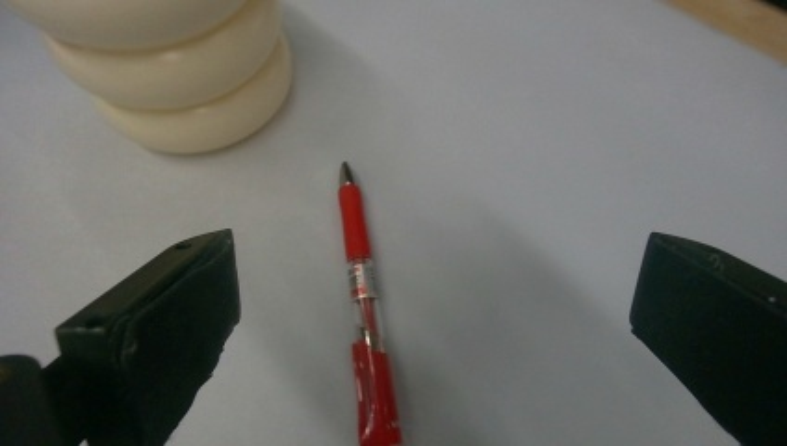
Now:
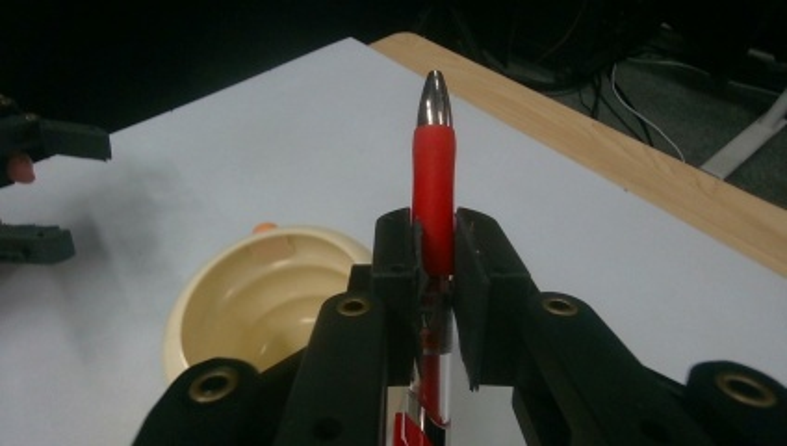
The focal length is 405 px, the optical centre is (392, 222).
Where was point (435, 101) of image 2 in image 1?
moved
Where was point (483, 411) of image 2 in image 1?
[376, 106]
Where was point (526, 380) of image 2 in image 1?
on the gripper
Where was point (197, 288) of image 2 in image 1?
out of view
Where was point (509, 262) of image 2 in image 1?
on the gripper
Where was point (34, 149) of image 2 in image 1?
out of view
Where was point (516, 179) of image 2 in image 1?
out of view
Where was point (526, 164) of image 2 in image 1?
out of view
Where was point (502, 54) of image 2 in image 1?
out of view
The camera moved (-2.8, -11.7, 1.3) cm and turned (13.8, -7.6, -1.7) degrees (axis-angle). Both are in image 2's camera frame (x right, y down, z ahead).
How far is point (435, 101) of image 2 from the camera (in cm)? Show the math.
Match in image 1: it moved, so can't triangulate
Depth ~ 9.4 cm
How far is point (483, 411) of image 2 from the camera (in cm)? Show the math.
Match in image 1: (376, 106)
Lens distortion: small
Without the rotation = (376, 106) rotated by (-13.8, 7.6, 1.7) degrees = (432, 207)
Disparity in y = 207 - 411 = -204 px
Pixels from centre = 207 - 222 = -15 px
Depth = (focal length * move down - pixels from centre * move ahead) / disparity = (405 * (-11.7) - (-15) * 1.3) / (-204) = (-4738.5 - (-19.5)) / (-204) = -4719 / (-204) = 23.1 cm
